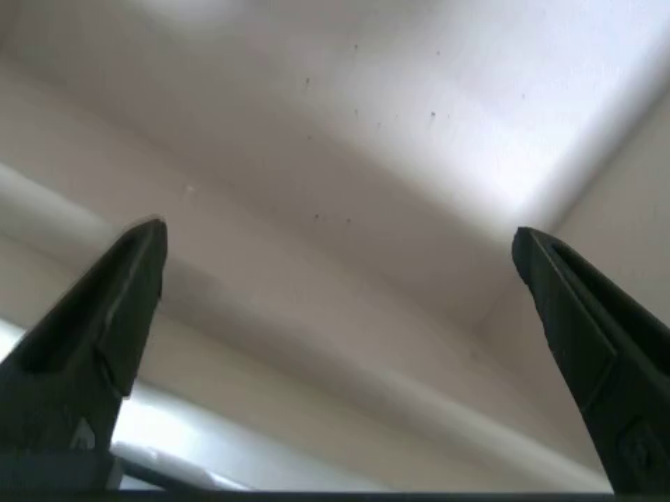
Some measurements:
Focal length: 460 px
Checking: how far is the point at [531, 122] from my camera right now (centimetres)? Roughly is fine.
28 cm
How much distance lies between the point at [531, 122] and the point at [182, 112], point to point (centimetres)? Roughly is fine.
21 cm
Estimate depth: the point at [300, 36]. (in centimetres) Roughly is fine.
25 cm
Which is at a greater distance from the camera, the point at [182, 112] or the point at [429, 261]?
the point at [429, 261]
